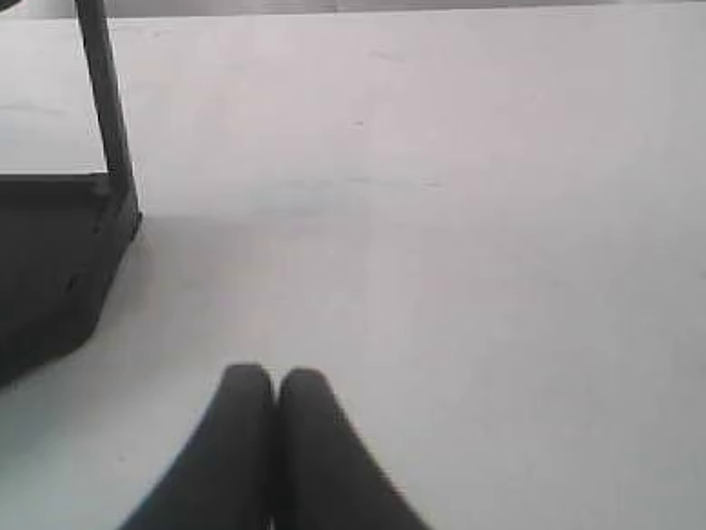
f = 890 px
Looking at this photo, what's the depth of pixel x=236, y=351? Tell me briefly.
Depth: 391 mm.

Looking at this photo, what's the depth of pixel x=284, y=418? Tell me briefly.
Depth: 101 mm.

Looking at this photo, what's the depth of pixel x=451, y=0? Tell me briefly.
Depth: 764 mm.

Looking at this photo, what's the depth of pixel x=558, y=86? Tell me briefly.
Depth: 576 mm.

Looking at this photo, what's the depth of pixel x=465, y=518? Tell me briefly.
Depth: 317 mm.

